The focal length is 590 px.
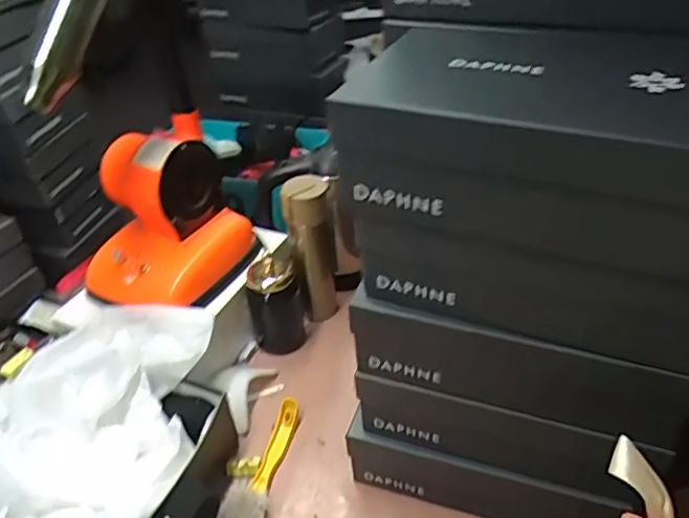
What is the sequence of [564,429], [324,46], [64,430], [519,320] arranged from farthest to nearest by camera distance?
[324,46] → [64,430] → [564,429] → [519,320]

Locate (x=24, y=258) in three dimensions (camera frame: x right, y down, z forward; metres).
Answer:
(-0.503, -0.001, 0.921)

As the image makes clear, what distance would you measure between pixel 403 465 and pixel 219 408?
0.770 feet

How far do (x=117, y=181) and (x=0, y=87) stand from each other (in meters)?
0.194

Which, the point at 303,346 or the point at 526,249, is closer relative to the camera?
the point at 526,249

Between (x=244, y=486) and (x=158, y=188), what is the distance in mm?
388

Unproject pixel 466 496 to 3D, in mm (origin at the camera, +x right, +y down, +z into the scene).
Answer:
(138, 268, 660)

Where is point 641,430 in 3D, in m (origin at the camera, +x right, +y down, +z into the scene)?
(0.258, 0.149, 0.509)

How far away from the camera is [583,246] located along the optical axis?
415 millimetres

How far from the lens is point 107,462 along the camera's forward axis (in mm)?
661

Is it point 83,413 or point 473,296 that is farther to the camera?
point 83,413

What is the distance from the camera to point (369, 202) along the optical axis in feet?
1.540

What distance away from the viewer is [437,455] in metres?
0.637

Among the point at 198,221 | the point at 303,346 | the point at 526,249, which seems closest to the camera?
the point at 526,249

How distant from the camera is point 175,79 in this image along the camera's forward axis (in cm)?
76.5

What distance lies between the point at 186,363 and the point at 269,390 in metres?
0.149

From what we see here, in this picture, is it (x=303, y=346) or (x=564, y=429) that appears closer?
(x=564, y=429)

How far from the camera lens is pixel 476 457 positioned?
617 mm

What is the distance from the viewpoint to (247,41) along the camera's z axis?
128.9 cm

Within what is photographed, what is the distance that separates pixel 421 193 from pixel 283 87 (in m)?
0.981

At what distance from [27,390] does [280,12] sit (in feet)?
2.871

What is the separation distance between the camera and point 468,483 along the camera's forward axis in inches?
25.42

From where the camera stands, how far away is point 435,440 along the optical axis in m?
0.626
